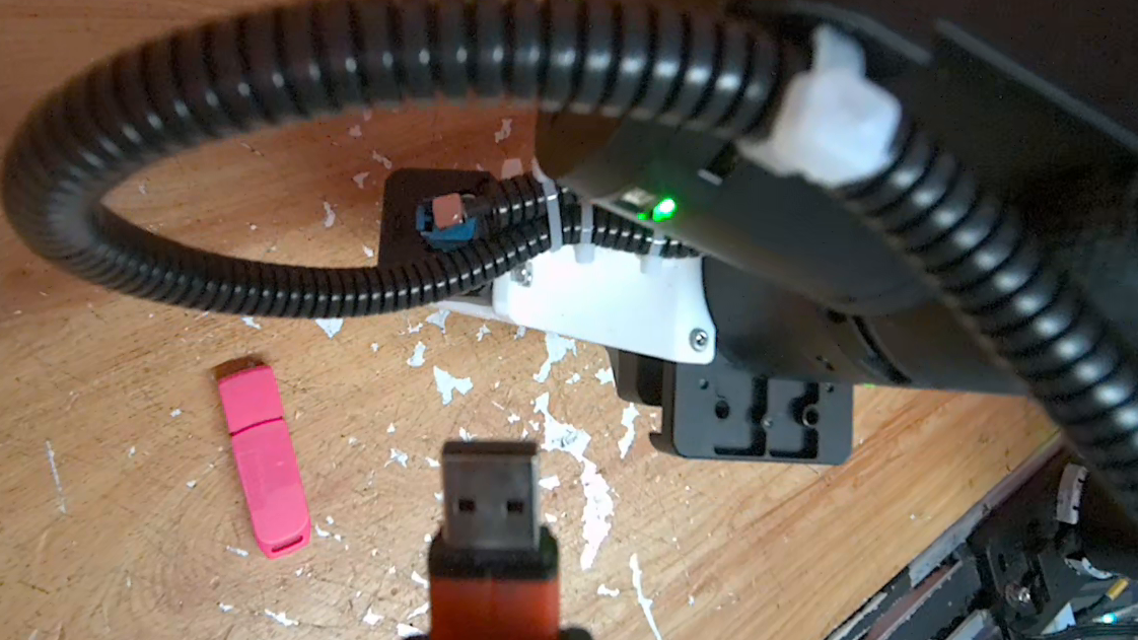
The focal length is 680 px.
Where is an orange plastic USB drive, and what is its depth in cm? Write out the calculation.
Location: (490, 619)
Endpoints: (430, 631), (558, 631)
Span in pixels = 558 - 430 = 128 px
Actual span ≈ 1.6 cm
Distance from the camera = focal length · actual span / span in pixels = 680 · 1.6 / 128 = 8.5 cm
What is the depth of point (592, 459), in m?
0.290
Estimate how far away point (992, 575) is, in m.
0.391
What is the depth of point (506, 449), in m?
0.084
